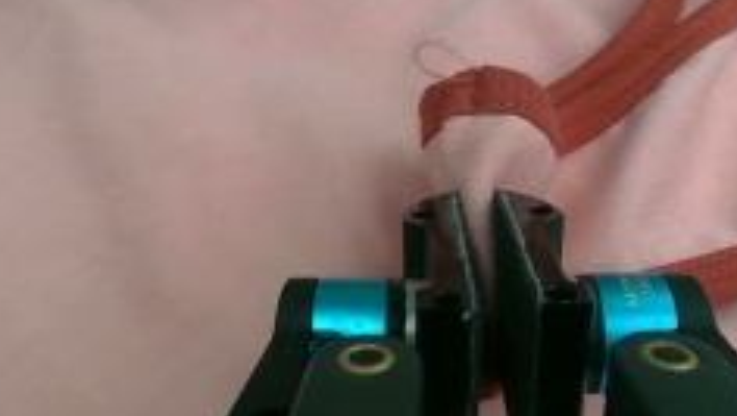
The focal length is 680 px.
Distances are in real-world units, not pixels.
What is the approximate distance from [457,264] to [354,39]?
9.9 centimetres

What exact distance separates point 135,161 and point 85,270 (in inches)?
1.12

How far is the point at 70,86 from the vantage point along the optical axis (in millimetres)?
168

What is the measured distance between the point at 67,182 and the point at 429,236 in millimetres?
91

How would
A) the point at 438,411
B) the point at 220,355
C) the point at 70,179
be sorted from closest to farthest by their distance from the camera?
the point at 438,411 → the point at 220,355 → the point at 70,179

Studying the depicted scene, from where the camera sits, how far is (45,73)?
0.17 metres

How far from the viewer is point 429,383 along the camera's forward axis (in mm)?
83

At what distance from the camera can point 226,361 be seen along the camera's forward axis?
0.13 metres

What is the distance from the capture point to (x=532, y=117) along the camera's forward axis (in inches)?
4.91

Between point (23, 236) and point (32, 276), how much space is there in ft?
0.03

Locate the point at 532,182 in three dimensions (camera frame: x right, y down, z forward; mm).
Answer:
(30, -5, 123)

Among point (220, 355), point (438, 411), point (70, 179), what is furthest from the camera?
point (70, 179)

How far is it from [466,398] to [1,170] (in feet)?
0.40

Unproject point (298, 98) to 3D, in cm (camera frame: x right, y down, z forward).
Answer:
(-1.6, -2.6, 16.5)

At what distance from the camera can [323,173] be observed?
153 mm

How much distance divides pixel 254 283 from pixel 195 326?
0.047ft

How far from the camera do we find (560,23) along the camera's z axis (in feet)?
0.59

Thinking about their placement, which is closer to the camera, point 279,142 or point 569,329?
point 569,329

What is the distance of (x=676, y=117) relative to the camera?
15.4cm

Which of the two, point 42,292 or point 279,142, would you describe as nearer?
point 42,292

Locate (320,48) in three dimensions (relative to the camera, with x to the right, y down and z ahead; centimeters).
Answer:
(-1.2, -4.0, 17.4)

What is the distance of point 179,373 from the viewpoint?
0.417ft

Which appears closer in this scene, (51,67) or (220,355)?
(220,355)
